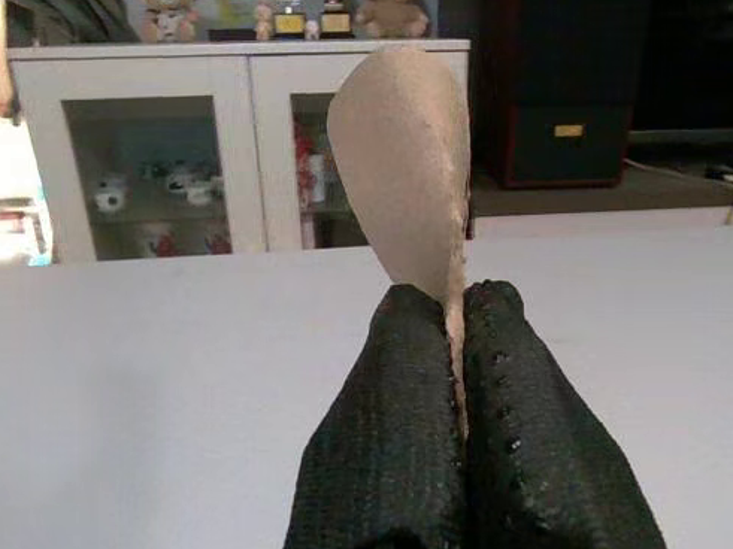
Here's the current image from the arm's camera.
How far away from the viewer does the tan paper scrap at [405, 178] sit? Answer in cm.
Looks like 11.0 cm.
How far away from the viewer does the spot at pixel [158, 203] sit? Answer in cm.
Looks like 103.7 cm.
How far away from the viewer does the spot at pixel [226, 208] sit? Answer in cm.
Looks like 101.3 cm.
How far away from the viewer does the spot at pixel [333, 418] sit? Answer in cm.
Looks like 6.8 cm.
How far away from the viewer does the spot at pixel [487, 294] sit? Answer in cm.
Looks like 9.2 cm.
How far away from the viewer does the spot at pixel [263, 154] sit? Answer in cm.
Looks like 98.7 cm.
